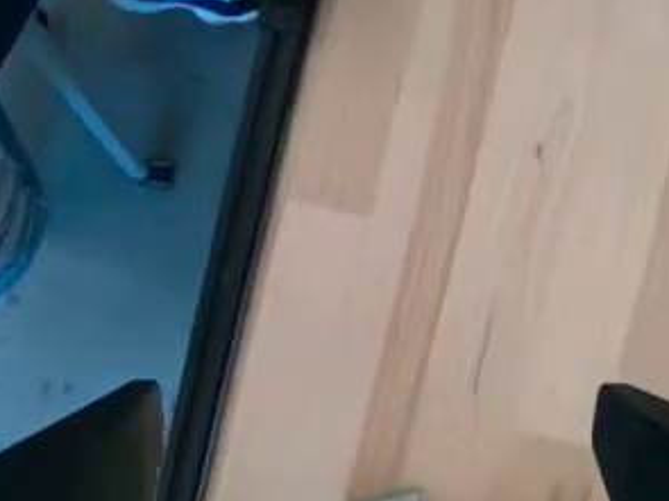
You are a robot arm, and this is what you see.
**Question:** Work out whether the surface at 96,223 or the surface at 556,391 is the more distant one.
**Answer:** surface at 96,223

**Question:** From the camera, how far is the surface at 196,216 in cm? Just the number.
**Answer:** 123.3

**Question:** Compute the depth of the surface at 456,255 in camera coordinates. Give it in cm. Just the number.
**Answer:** 38.2

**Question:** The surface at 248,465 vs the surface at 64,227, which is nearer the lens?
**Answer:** surface at 248,465

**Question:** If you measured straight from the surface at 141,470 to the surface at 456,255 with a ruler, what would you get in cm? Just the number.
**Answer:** 30.3

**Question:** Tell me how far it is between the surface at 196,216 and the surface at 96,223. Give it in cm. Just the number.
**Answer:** 17.3

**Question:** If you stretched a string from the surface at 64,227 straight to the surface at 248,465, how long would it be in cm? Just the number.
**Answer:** 96.8

